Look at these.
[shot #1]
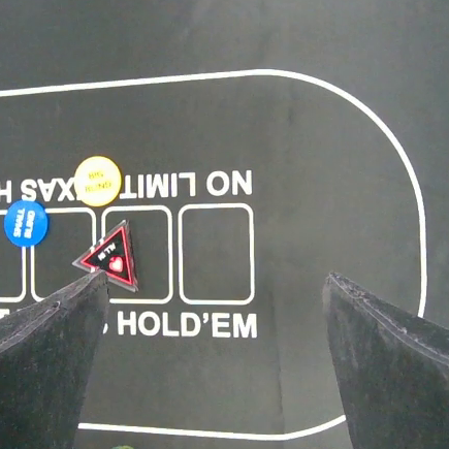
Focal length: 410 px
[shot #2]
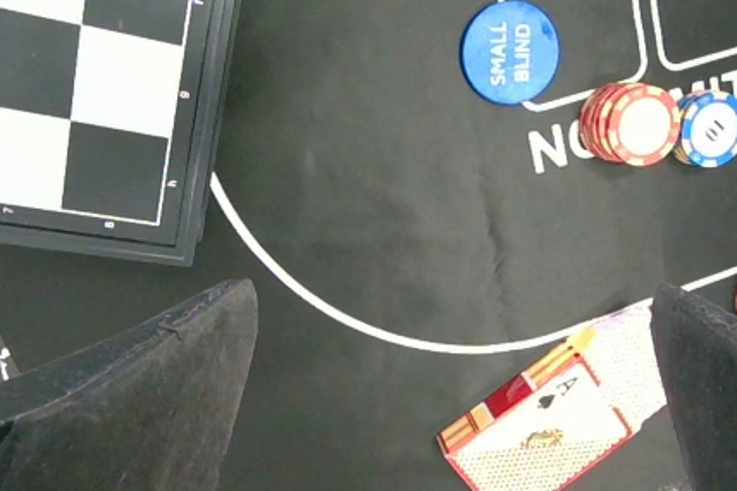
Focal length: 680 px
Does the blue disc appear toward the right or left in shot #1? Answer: Left
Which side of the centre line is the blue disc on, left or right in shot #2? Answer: Right
